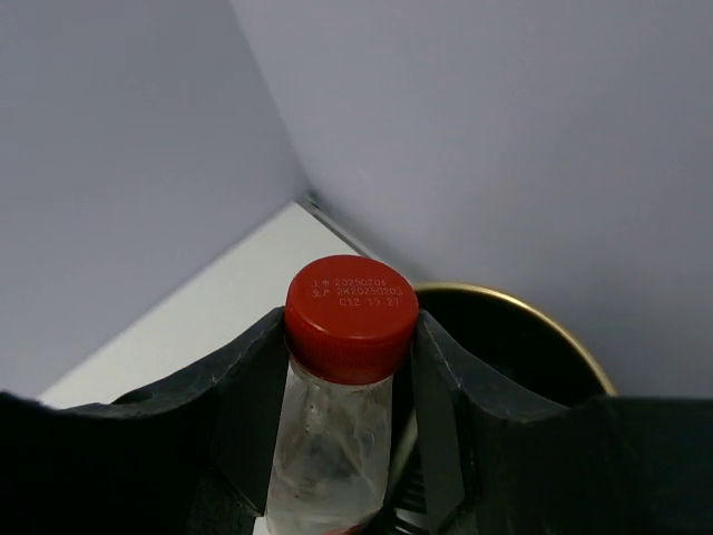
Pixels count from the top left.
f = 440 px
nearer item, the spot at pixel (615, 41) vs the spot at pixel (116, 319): the spot at pixel (615, 41)
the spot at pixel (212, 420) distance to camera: 75 mm
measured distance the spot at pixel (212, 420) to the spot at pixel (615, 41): 264 mm
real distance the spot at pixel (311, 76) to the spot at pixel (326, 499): 465 mm
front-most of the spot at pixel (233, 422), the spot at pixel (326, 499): the spot at pixel (233, 422)
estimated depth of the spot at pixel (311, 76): 505 mm
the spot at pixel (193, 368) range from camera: 94 mm
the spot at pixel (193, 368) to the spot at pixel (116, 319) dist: 690 mm
